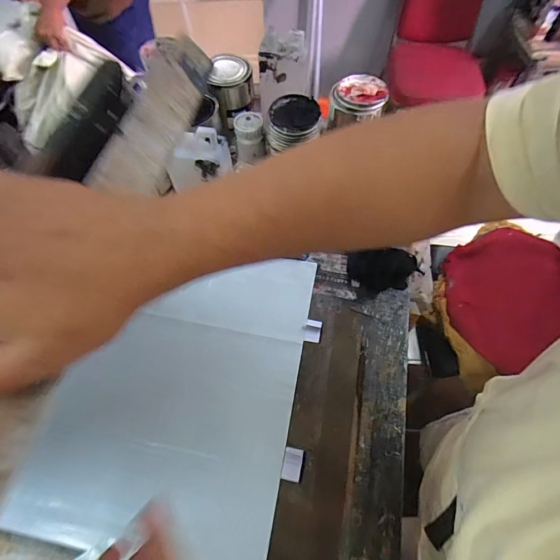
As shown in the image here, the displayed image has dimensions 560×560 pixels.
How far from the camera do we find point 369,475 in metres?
0.514

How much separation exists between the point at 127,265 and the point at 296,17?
209.8 centimetres

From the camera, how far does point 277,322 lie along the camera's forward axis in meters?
0.636

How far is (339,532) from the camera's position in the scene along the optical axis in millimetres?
490

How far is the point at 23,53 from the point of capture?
110.8cm

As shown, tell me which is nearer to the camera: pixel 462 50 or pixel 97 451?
pixel 97 451

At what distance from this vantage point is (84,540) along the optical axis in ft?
1.608

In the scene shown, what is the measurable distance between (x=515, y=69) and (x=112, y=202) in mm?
2449

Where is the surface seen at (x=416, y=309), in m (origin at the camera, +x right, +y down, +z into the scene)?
(0.293, 0.064, 0.757)

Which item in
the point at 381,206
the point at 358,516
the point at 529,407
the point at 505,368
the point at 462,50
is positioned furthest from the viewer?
the point at 462,50

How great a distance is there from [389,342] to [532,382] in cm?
32.5

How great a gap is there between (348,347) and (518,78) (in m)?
2.074

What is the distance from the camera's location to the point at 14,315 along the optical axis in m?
0.157

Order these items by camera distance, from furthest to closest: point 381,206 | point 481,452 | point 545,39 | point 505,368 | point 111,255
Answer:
point 545,39, point 505,368, point 481,452, point 381,206, point 111,255

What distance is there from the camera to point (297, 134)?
67.1 centimetres

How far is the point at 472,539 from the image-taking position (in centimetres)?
29.0

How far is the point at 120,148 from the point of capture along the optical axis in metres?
0.239

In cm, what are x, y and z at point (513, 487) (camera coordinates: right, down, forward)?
(17.3, 15.4, 26.0)

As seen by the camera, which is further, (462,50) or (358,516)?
(462,50)

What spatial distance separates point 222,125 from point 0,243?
2.311ft

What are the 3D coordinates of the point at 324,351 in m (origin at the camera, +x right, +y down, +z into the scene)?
(0.078, 0.125, 0.612)

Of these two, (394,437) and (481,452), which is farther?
(394,437)

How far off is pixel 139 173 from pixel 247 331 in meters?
0.418
